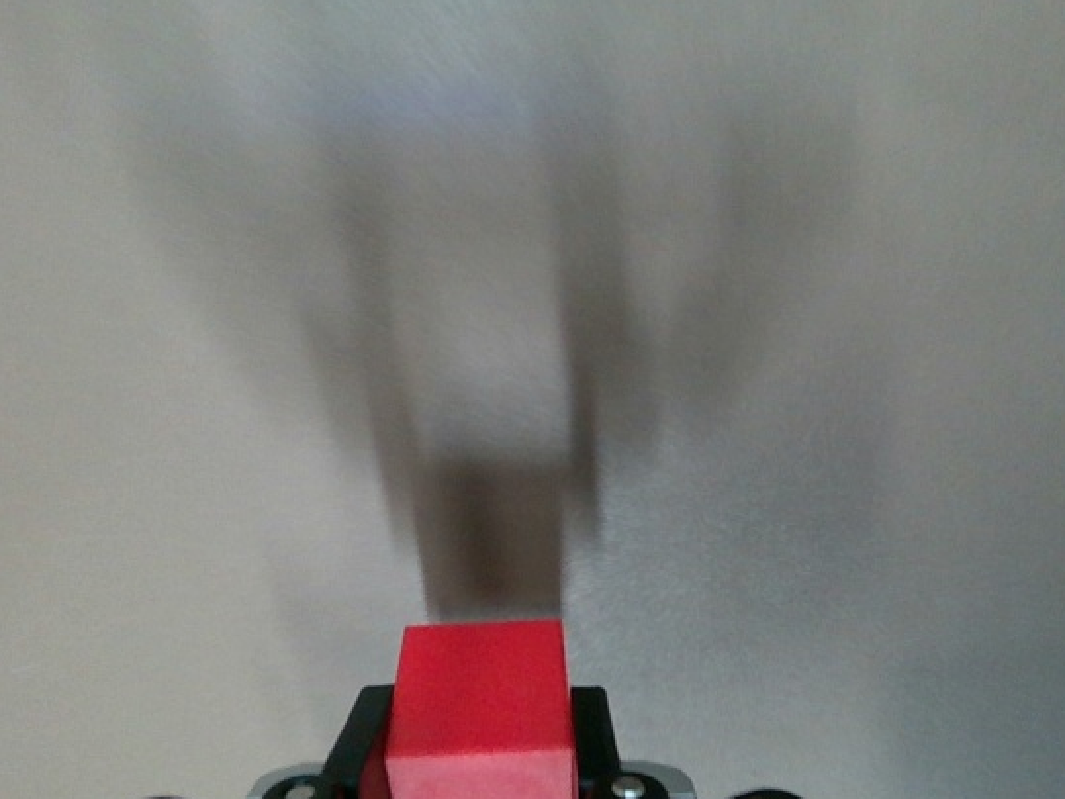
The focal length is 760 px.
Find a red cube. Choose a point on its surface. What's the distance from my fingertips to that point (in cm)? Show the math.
Where the fingertips would meet: at (483, 725), depth ≈ 16.4 cm
Red cube: at (478, 751), depth ≈ 13.6 cm
Ahead = object depth - fingertip depth = 13.6 - 16.4 = -2.8 cm
Right of the fingertips ≈ 0.1 cm
Down from the fingertips ≈ -0.6 cm
Straight-line distance = sqrt(ahead^2 + right^2 + down^2) = sqrt((-2.8)^2 + 0.1^2 + (-0.6)^2) = 2.9 cm
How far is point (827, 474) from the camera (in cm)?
17.0
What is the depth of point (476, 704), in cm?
14.5
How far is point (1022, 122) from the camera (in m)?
0.14
